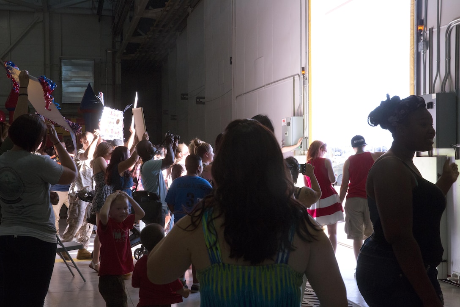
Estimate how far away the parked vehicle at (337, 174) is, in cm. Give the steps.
Opposite edges: (338, 164), (338, 186)
Real size ≈ 38.0 cm
Apparent size = 186 − 164 = 22 px
Focal length ≈ 440 px
Distance = focal length × real size ÷ apparent size = 440 × 38.0 ÷ 22 = 760.0 cm
